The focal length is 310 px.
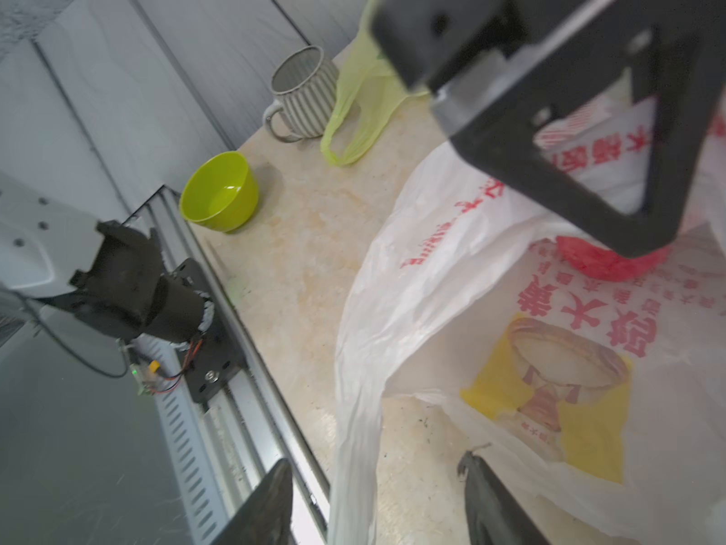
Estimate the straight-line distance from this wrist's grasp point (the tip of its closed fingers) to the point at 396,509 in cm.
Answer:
18.3

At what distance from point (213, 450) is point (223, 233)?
0.270 m

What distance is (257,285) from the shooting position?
0.389 meters

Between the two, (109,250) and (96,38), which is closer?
(109,250)

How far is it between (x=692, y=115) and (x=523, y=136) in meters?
0.038

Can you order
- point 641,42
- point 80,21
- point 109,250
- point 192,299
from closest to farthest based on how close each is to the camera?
point 641,42, point 109,250, point 192,299, point 80,21

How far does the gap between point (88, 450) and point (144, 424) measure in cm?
8.0

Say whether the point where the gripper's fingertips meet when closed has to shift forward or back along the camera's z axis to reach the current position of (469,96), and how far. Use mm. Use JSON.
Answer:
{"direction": "back", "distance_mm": 18}

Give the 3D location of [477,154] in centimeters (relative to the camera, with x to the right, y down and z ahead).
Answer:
(3.1, -2.9, 8.1)

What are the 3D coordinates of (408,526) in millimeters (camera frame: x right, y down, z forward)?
(35, 181, 223)

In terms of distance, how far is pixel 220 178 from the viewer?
1.568 ft

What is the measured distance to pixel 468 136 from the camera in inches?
3.09

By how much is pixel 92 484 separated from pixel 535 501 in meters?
0.445

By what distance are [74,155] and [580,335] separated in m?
0.676

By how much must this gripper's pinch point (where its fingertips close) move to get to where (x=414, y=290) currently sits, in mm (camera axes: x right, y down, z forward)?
(14, -48, 25)

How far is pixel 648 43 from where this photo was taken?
6.5 centimetres

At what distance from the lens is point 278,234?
0.414 m

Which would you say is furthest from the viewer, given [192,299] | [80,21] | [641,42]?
[80,21]

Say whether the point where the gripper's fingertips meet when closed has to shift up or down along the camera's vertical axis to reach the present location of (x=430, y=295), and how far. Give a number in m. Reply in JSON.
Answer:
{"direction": "up", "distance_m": 0.047}

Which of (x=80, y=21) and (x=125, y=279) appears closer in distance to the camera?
(x=125, y=279)

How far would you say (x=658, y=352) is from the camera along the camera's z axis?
19.6 cm

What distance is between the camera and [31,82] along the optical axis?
0.451m

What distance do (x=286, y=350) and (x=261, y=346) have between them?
0.034m

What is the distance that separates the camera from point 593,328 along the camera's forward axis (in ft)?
0.693

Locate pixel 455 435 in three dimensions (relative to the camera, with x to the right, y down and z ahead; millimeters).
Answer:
(75, 122, 236)

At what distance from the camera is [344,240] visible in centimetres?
36.7

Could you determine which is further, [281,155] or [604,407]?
[281,155]
